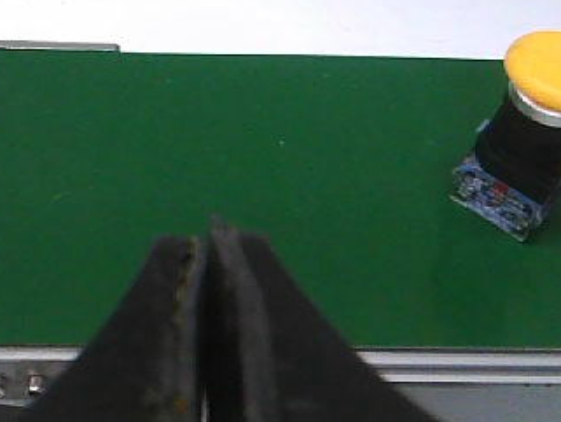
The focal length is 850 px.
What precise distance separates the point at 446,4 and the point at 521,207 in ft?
0.806

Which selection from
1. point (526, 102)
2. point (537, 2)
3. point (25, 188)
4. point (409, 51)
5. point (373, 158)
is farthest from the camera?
point (537, 2)

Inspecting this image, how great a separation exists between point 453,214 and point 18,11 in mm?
291

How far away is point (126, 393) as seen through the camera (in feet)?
0.254

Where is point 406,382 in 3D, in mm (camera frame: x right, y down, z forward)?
(44, 60, 325)

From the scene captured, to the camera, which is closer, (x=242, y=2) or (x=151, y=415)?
(x=151, y=415)

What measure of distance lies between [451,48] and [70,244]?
290 mm

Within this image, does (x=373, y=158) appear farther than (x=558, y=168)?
Yes

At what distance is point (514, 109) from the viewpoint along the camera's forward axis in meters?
0.312

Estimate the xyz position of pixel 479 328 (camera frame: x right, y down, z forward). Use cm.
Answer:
(6.9, 4.0, 31.7)

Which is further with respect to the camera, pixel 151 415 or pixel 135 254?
pixel 135 254

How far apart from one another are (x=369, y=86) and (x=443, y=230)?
0.081 meters

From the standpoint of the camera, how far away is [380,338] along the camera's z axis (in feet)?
1.016

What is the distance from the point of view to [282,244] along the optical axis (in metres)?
0.330

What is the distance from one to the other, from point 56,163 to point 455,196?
0.161 m

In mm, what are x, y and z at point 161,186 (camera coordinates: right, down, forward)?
(-47, -9, 340)

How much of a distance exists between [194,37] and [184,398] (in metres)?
0.436

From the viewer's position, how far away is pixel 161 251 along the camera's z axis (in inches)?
4.43

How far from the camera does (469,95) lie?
39.3 centimetres

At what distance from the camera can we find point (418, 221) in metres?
0.344

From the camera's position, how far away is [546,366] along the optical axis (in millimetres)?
319

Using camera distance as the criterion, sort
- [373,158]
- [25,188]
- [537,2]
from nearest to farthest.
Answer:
1. [25,188]
2. [373,158]
3. [537,2]

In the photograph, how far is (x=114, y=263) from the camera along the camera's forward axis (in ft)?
1.034
